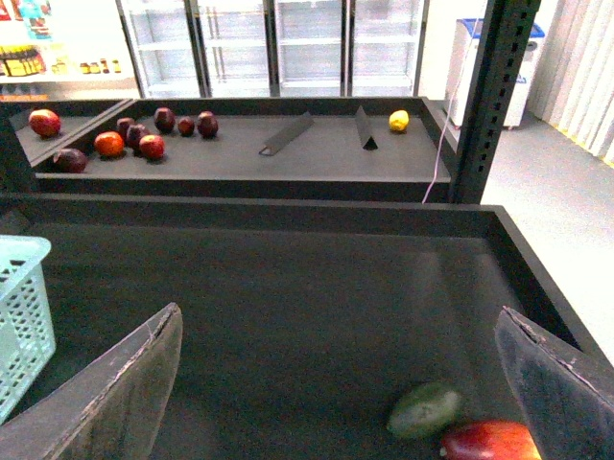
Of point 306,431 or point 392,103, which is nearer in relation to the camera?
point 306,431

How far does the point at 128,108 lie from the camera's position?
147.9 cm

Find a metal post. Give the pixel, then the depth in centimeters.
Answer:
(489, 96), 70.2 centimeters

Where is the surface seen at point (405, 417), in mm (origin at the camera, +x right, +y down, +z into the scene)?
(121, 225, 467)

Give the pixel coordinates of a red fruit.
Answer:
(489, 444)

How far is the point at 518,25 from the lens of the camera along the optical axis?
63.0cm

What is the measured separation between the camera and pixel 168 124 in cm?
141.0

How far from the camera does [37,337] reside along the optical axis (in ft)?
1.780

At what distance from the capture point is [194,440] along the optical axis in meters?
0.477

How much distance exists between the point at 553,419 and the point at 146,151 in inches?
50.67

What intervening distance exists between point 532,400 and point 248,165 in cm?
111.5

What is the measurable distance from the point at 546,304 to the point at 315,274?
39.3cm

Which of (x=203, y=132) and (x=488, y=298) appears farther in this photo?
(x=203, y=132)

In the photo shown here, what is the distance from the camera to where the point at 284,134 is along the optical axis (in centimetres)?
132.1

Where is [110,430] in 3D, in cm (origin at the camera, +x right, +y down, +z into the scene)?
(-3.6, 3.6, 6.9)

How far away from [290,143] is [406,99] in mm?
543

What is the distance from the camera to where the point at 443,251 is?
80.2 cm

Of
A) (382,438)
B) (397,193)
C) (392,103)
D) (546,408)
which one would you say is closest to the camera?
(546,408)

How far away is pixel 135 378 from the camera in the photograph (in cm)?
7.6
